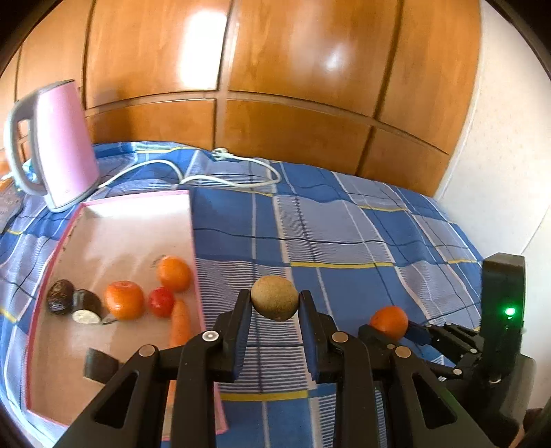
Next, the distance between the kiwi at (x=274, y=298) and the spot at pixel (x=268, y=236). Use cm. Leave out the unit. 19
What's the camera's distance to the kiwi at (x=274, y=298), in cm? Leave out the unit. 11
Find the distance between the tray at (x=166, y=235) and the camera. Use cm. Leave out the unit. 25
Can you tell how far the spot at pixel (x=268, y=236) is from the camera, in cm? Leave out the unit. 29
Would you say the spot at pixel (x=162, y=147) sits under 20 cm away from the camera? No
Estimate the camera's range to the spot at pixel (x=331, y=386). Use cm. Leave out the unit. 15
